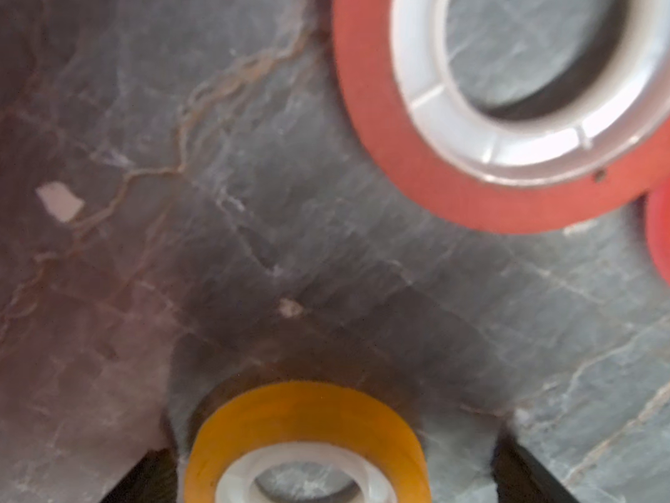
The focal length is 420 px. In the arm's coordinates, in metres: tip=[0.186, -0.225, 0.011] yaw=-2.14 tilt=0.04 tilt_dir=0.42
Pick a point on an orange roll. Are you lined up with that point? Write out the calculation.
Orange roll: at (303, 429)
Going straight down, the gripper lands at: (336, 459)
Offset right in the picture ~ -0.005 m
Offset up in the picture ~ 0.018 m
Picture right, in the arm's axes = (cos(yaw), sin(yaw)) = (cos(-2.14), sin(-2.14)) = (-0.539, -0.842)
Picture up, in the arm's axes = (-sin(yaw), cos(yaw)) = (0.842, -0.539)
Move = offset right * picture right + offset up * picture up = -0.005 * (-0.539, -0.842) + 0.018 * (0.842, -0.539) = (0.018, -0.005) m
New position = tip + move = (0.186, -0.225) + (0.018, -0.005) = (0.204, -0.230) m
Distance to move = sqrt(0.018**2 + (-0.005)**2) = 0.019 m
Lined up (within 0.02 m)? 0.019 < 0.02, so yes
